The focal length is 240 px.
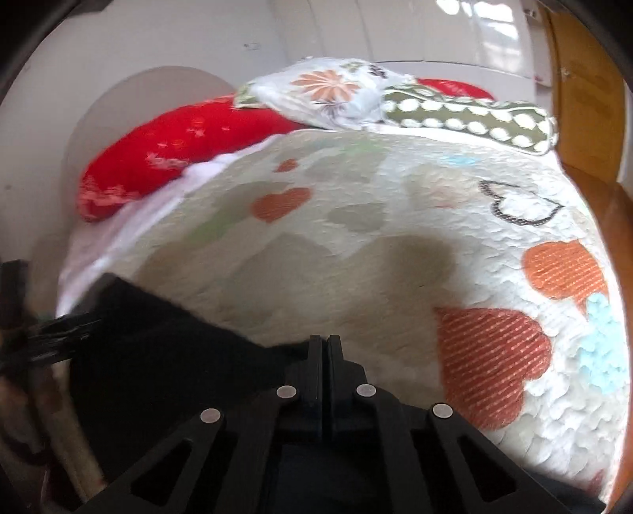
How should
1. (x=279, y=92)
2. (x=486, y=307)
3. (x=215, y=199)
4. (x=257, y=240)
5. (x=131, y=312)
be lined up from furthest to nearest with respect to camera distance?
(x=279, y=92) → (x=215, y=199) → (x=257, y=240) → (x=131, y=312) → (x=486, y=307)

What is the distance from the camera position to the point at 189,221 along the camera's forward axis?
36.9cm

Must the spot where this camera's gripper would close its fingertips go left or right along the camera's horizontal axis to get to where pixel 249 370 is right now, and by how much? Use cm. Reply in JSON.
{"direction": "left", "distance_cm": 4.1}

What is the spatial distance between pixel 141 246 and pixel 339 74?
67.2 centimetres

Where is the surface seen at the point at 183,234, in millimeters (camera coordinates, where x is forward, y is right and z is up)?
(341, -213, 72)

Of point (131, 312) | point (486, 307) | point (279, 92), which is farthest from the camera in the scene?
point (279, 92)

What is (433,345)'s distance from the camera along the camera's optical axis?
14.0cm

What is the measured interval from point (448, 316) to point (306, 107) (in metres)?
0.593

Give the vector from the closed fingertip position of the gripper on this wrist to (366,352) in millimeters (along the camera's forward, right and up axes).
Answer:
(23, 30, -10)

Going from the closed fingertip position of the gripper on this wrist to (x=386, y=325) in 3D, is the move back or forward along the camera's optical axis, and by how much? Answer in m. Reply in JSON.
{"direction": "forward", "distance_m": 0.031}

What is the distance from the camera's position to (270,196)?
13.49 inches

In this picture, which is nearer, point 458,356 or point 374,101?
point 458,356

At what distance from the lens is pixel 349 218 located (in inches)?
10.08

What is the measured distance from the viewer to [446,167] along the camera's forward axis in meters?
0.290

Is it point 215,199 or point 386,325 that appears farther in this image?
point 215,199

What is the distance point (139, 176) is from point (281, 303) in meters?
0.771

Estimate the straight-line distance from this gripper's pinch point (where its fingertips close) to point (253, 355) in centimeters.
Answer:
4.2

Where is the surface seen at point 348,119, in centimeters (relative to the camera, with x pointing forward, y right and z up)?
(50.3, 7.6, 39.4)

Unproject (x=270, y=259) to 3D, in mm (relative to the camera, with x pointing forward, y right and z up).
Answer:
(239, -47, 20)

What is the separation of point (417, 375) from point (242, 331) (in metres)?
0.134

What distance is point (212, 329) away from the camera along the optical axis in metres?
0.157

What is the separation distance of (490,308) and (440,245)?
0.075 m

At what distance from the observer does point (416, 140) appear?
0.383 metres

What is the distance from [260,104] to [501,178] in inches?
24.88

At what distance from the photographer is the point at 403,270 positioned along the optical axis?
188mm

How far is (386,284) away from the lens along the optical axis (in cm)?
18.4

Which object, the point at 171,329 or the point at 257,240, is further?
the point at 257,240
